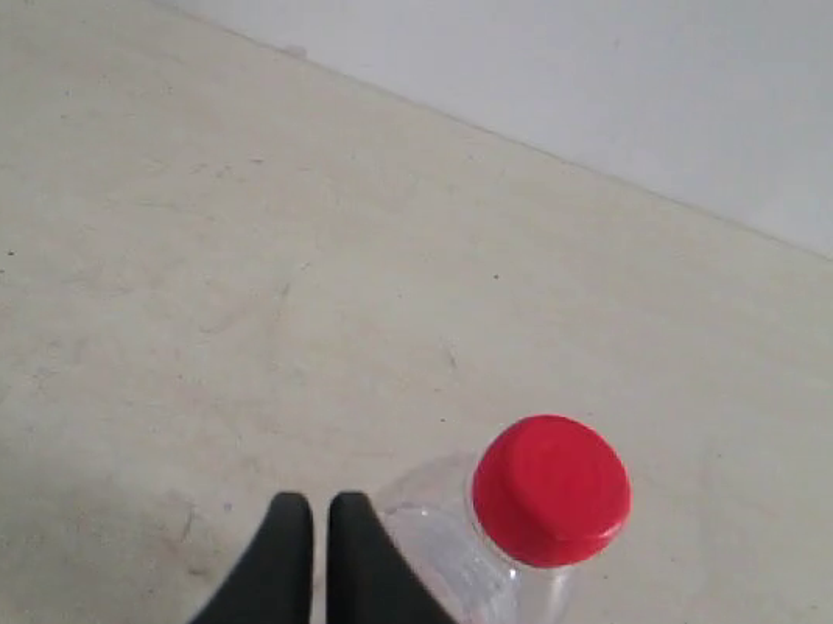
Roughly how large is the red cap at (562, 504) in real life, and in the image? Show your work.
True span ≈ 3.3 cm
Edge pixels: (496, 438), (604, 546)
Span in pixels = √((604 − 496)² + (546 − 438)²) = 153 px
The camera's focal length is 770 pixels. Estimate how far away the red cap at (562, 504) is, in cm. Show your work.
Depth = focal length × true span / span in pixels = 770 × 3.3 / 153 = 16.6 cm
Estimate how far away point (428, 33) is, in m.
0.53
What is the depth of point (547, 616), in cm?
39.3
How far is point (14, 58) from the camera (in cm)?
54.2
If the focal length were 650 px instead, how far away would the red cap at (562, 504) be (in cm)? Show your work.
Depth = focal length × true span / span in pixels = 650 × 3.3 / 153 = 14.0 cm
